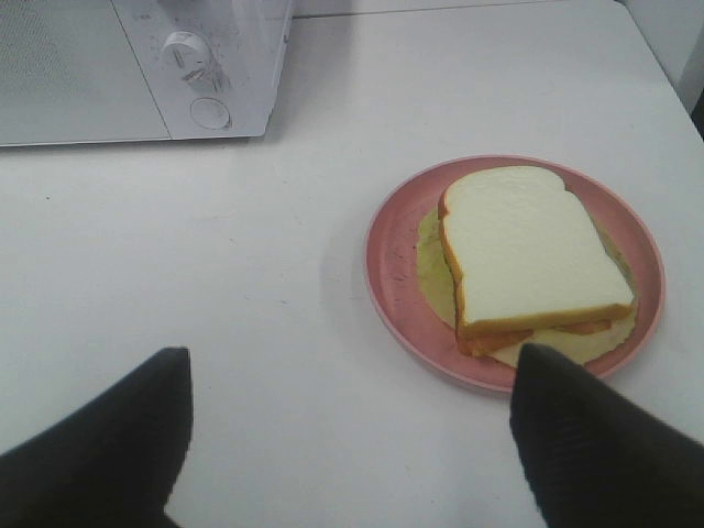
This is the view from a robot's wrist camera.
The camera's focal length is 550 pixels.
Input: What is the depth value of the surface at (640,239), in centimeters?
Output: Depth: 40 cm.
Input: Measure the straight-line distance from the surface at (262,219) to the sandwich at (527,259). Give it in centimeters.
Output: About 23 cm.
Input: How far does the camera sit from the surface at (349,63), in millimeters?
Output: It's about 621 mm away.
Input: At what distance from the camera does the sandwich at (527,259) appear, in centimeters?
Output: Roughly 37 cm.
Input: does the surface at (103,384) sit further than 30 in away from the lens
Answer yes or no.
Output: No.
